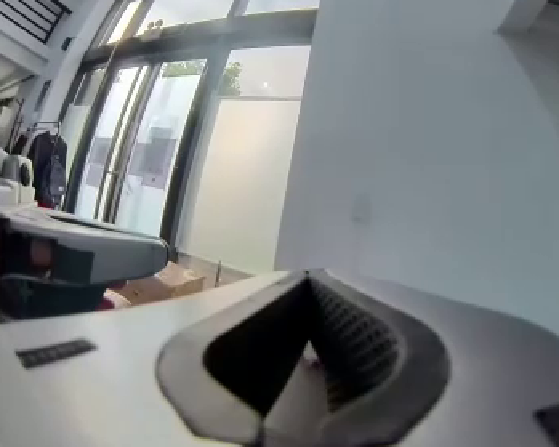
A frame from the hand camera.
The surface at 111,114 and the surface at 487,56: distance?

Approximately 3.27 meters.

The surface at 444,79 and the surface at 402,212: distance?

Approximately 0.75 meters.

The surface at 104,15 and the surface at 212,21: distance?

Approximately 2.36 meters.

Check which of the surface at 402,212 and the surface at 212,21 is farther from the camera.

It would be the surface at 212,21.

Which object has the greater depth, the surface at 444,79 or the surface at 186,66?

The surface at 186,66 is the more distant one.

